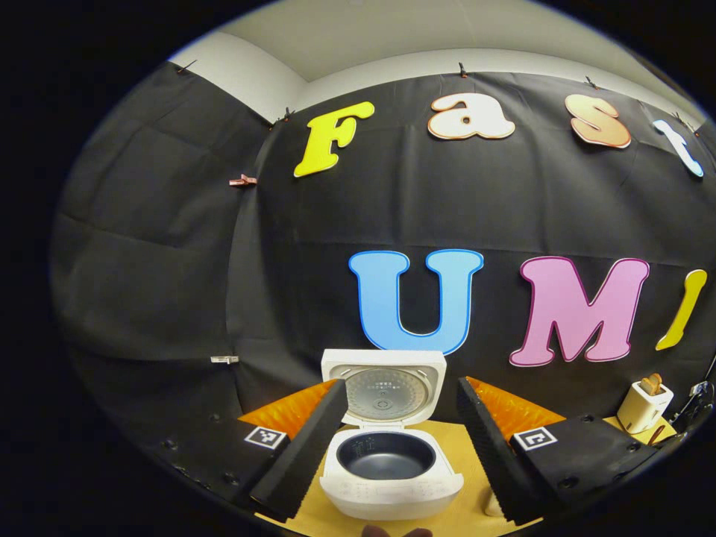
(1) Range to the point at (306, 222)?
Solution: 0.715 m
(2) From where the camera stands, is the point at (479, 202) or the point at (407, 212) closer?
Solution: the point at (479, 202)
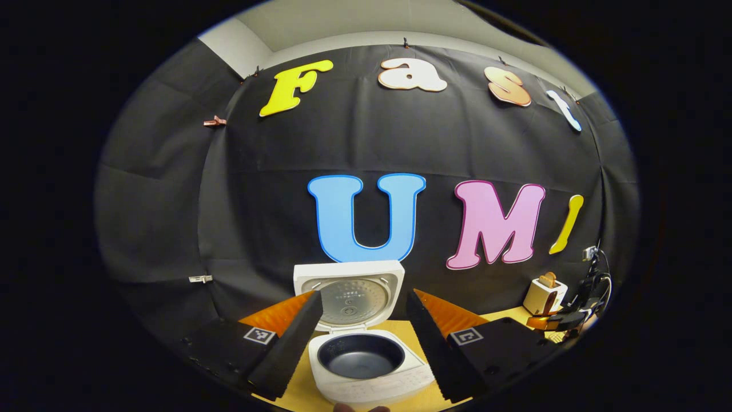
(3) Range to the point at (484, 253)?
Solution: 0.468 m
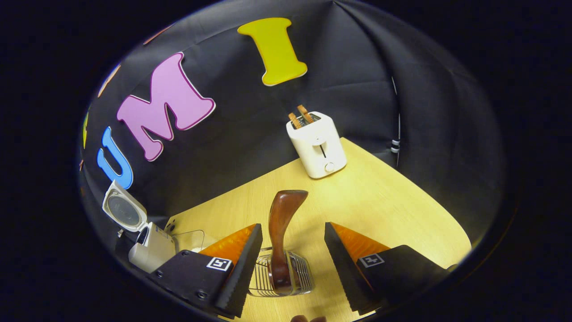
(4) Range to the point at (377, 236)?
Solution: 0.189 m
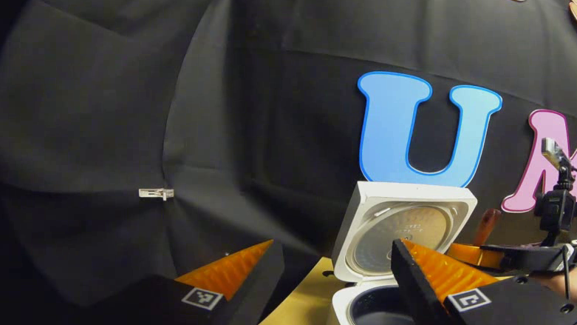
(5) Range to the point at (362, 246)?
Solution: 0.352 m
